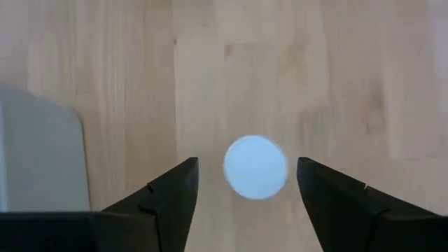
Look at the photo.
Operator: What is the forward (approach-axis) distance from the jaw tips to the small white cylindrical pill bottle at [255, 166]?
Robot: 1.7 centimetres
